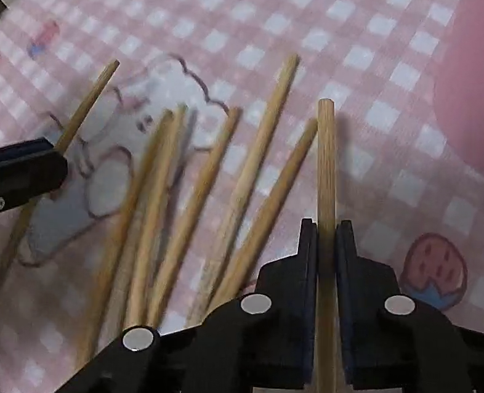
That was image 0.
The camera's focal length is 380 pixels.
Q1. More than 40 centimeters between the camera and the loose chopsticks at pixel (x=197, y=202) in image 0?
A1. No.

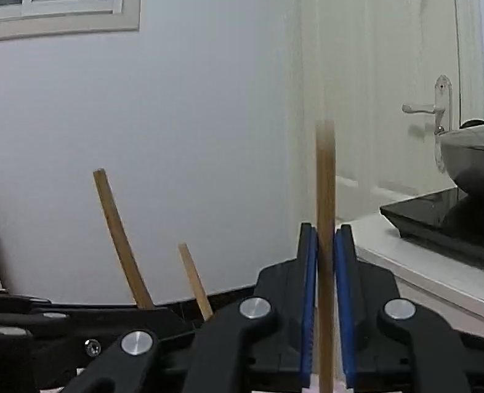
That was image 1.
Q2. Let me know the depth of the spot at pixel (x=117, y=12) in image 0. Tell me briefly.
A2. Maybe 21.5 centimeters.

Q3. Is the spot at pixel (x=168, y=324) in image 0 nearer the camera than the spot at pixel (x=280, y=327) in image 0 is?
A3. No.

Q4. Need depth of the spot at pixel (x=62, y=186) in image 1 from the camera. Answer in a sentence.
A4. The spot at pixel (x=62, y=186) in image 1 sits about 141.1 centimeters away.

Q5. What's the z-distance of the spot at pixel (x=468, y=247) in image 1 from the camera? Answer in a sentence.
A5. The depth is 38.0 centimeters.

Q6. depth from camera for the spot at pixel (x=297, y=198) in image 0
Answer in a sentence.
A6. I'd say 14.9 centimeters.

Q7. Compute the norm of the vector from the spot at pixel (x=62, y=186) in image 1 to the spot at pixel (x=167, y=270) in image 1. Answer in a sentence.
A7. My estimate is 55.4 centimeters.

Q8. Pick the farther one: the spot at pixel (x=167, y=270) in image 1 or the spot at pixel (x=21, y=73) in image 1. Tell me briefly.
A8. The spot at pixel (x=167, y=270) in image 1.

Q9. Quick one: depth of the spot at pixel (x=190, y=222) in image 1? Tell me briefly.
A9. Approximately 161.2 centimeters.

